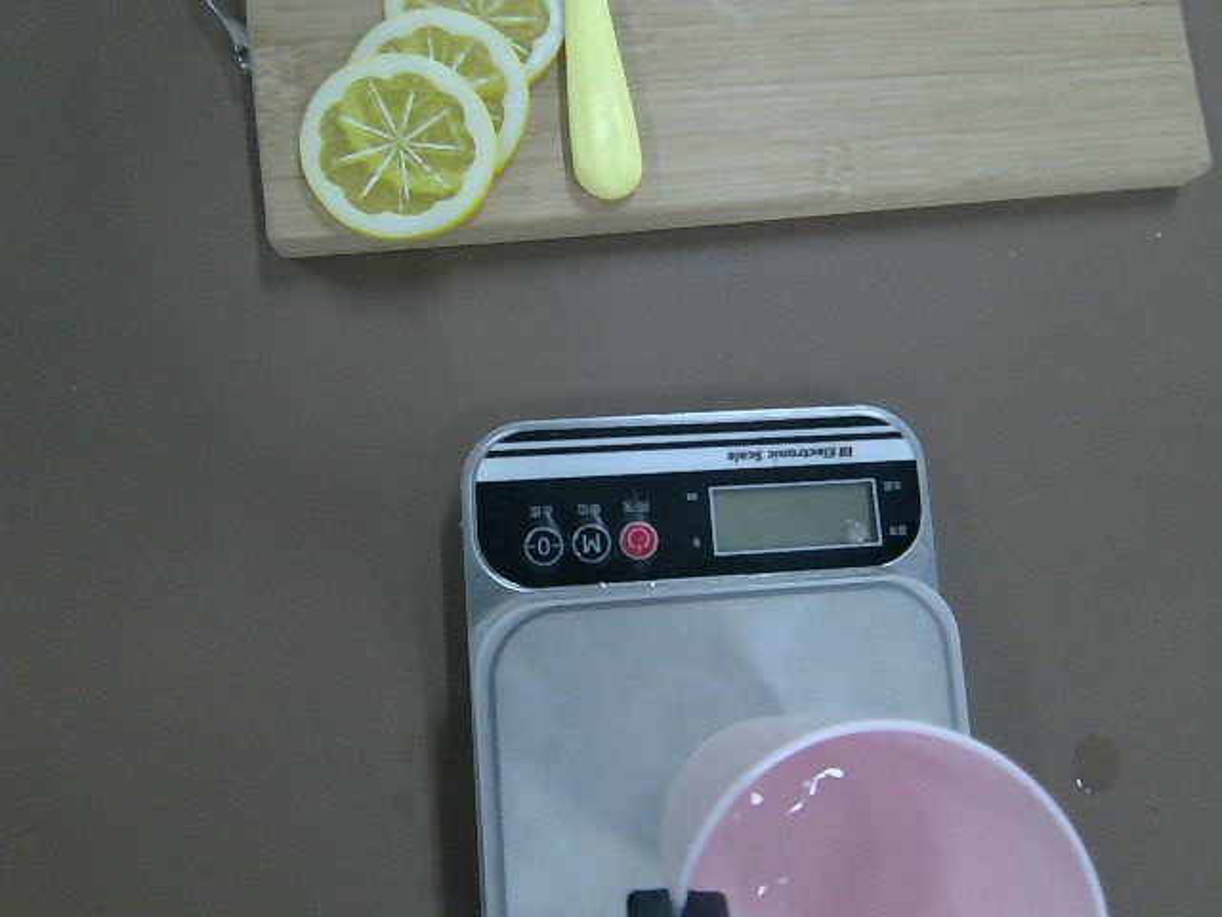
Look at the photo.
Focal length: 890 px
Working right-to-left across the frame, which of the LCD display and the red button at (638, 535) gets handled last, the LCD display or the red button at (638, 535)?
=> the red button
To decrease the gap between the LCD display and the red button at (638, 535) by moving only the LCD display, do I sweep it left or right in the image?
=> left
